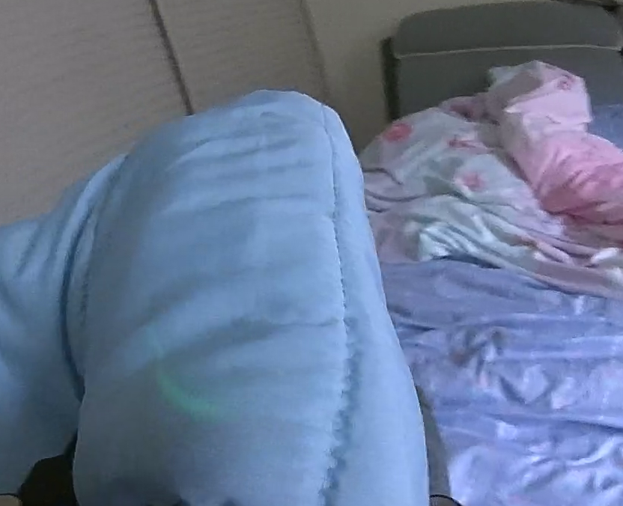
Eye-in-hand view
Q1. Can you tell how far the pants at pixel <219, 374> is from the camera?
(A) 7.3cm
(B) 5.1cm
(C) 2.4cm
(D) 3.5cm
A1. (A) 7.3cm

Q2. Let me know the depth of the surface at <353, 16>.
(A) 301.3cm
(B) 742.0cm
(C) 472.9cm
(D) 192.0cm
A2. (D) 192.0cm

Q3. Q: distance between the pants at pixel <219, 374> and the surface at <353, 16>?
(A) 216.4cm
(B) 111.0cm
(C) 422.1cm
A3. (A) 216.4cm

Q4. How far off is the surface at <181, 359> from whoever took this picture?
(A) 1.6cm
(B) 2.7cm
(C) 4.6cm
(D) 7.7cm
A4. (D) 7.7cm

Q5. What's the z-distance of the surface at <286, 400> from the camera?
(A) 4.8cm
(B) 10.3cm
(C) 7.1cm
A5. (C) 7.1cm

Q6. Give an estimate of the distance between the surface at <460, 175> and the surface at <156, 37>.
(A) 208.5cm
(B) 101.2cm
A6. (B) 101.2cm

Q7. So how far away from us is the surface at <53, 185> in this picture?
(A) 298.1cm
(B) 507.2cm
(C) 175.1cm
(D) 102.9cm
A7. (D) 102.9cm

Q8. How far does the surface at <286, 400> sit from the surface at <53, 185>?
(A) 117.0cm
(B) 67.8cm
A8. (A) 117.0cm

